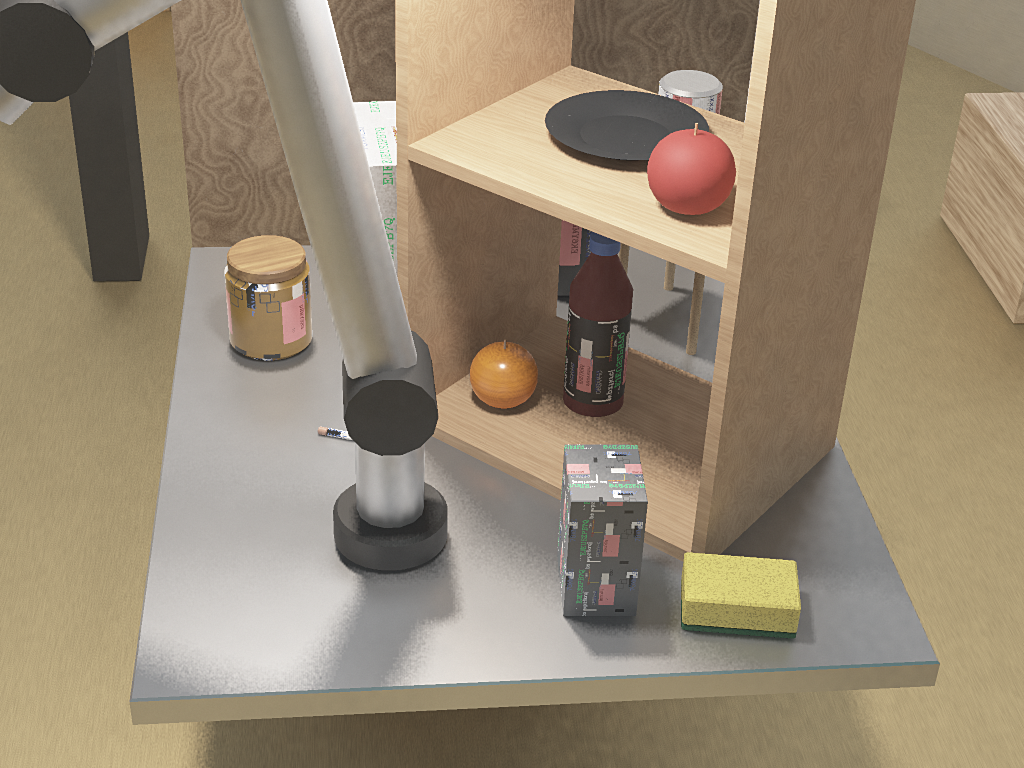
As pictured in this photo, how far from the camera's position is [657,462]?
1550 millimetres

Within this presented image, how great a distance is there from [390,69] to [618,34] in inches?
10.93

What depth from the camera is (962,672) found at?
2.203 meters

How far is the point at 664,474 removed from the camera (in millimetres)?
1535

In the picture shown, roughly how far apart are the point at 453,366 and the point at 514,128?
27.9 cm

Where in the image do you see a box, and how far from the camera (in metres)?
(601, 530), 1.330 metres

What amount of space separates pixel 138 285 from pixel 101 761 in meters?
1.189

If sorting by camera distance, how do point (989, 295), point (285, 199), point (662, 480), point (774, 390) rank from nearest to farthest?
point (774, 390) < point (662, 480) < point (285, 199) < point (989, 295)

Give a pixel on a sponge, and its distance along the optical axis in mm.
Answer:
[740,595], 1359 mm

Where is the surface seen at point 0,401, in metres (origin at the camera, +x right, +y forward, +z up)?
(-0.854, 2.661, -0.029)

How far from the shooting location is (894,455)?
262.0cm

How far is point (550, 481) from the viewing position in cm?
152.0

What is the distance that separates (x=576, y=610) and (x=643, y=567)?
0.093 metres

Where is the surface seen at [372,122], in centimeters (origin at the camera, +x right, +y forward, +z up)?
(-15.2, 173.4, 28.5)

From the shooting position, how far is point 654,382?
1.666 m

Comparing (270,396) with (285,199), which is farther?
(285,199)

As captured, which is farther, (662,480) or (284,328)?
(284,328)

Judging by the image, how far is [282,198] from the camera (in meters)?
1.996

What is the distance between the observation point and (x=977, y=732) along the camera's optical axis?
6.921ft
